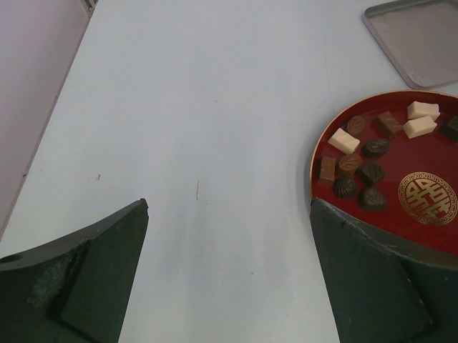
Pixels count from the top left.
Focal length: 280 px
To avoid the dark chocolate at (376, 146), the gripper should sidestep left.
To bring the red plate at (420, 164) to the horizontal middle of the image, push it to the left.
